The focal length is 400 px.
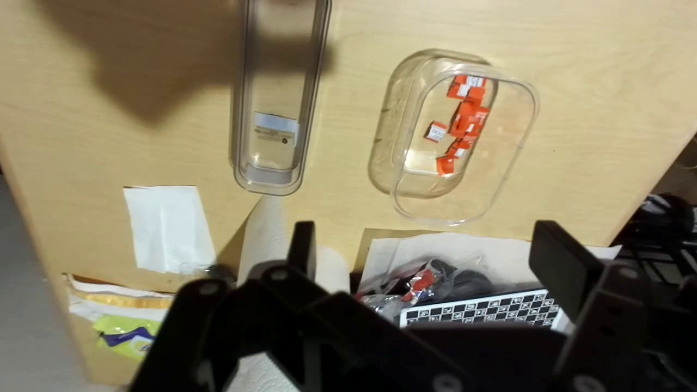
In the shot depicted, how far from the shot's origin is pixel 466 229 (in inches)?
23.75

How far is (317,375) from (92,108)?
500 mm

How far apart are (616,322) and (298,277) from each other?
3.07 inches

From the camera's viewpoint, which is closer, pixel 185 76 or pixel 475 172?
pixel 185 76

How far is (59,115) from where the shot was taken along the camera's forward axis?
1.559ft

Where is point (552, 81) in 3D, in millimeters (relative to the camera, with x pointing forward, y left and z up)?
(478, -241, 138)

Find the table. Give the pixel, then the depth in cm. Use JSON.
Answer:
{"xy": [598, 120], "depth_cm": 50.9}

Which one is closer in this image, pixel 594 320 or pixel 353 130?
pixel 594 320

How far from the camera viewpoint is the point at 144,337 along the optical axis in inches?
29.22

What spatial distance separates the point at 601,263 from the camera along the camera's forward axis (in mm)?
126

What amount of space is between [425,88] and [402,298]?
326 mm

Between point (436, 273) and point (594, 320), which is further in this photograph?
point (436, 273)

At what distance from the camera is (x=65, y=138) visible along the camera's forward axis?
493mm

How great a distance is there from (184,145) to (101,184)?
13.6 centimetres

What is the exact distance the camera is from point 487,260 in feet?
2.088

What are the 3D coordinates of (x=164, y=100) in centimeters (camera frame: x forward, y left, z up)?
(47.1, 22.0, 11.4)

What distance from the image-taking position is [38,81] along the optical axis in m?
0.451

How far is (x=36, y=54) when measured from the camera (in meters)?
0.434
